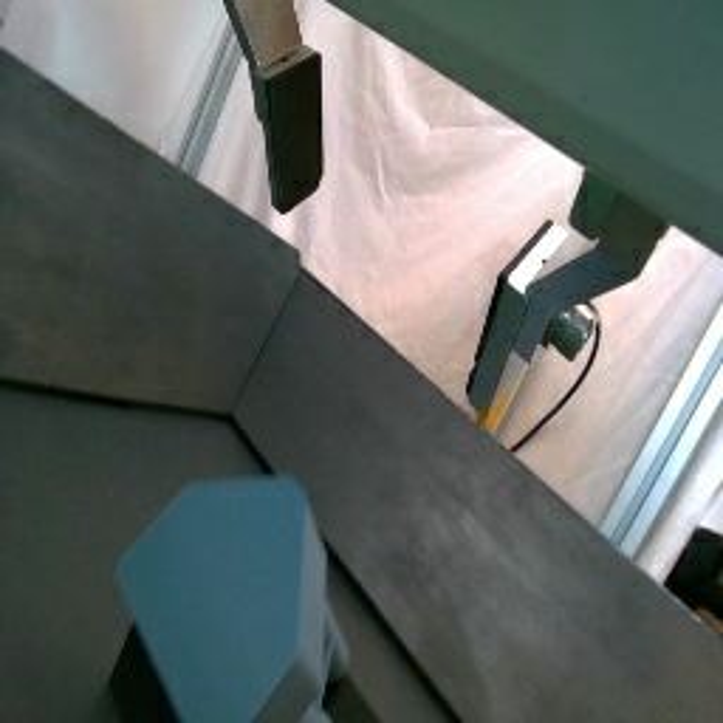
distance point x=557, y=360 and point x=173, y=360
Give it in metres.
about 0.458 m
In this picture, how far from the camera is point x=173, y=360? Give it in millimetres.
about 455 mm
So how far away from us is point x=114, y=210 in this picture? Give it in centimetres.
about 41.8 cm
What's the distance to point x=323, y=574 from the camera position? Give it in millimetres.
about 173 mm
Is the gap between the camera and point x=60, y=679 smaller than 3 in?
no
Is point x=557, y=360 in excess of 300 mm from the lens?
yes
